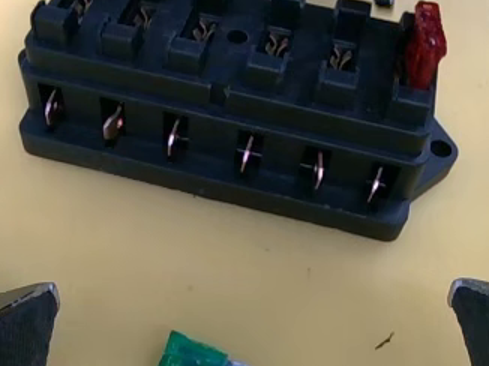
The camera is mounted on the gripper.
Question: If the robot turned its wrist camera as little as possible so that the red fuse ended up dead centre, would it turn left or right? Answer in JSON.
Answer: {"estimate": "right"}

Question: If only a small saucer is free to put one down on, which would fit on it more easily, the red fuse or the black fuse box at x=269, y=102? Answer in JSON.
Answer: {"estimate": "the red fuse"}

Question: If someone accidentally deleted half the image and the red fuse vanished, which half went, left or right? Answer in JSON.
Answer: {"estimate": "right"}

